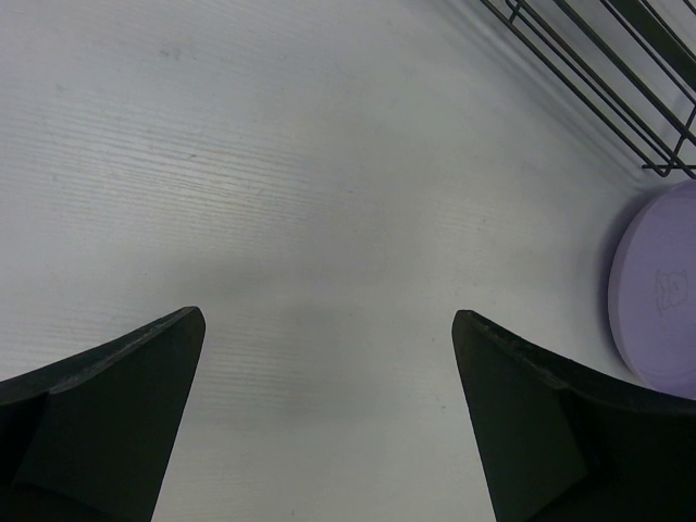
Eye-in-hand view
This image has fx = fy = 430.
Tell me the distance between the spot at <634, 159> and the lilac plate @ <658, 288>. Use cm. Between the spot at <634, 159> and the lilac plate @ <658, 288>, the distance is 11.8 cm.
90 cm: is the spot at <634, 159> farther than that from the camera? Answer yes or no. no
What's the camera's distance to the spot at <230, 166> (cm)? The estimated depth of the spot at <230, 166> from the camera is 25.8 cm.
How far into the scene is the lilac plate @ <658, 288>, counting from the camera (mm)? In camera coordinates, the lilac plate @ <658, 288> has a depth of 378 mm.
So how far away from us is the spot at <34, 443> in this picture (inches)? Along the camera's viewing axis, the spot at <34, 443> is 2.7 in out.
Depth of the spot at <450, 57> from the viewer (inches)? The distance from the camera to the spot at <450, 57> is 11.8 in.
